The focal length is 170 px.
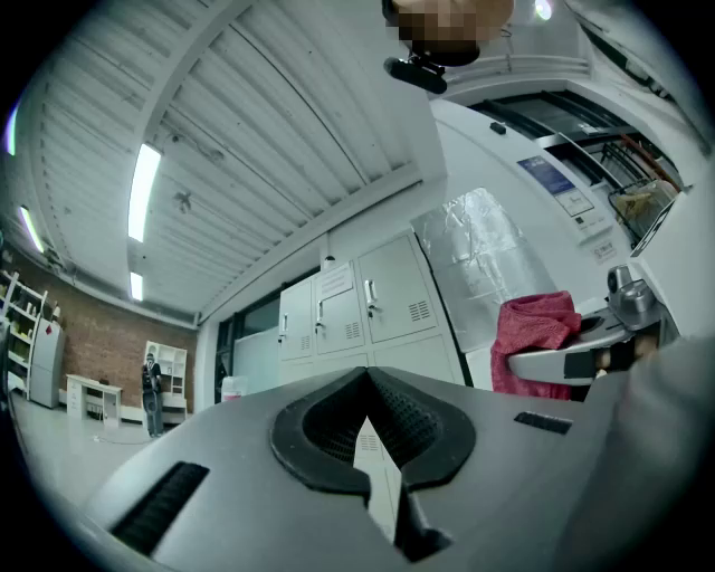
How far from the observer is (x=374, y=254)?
77.1 cm

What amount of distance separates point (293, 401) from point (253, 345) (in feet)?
10.470

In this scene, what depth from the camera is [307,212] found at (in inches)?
67.62

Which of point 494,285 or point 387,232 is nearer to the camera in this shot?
point 494,285

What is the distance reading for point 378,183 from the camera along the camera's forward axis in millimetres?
1470

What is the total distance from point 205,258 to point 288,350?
233.4 centimetres

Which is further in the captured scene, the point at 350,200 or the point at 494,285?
the point at 350,200

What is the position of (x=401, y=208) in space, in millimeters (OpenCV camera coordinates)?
(354, -680, 1394)

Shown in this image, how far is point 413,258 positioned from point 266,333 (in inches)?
101.92

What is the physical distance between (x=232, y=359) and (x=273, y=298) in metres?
1.614

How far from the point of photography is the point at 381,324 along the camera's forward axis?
2.083ft

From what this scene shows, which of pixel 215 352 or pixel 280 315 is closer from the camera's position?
pixel 280 315

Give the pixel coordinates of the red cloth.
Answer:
(539, 327)

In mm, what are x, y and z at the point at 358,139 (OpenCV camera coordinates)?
(-29, -1200, 1128)

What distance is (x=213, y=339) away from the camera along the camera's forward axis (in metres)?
3.132

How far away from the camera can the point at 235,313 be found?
9.925 feet

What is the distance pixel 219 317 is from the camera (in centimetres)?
320.6

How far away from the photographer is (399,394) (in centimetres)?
7.3
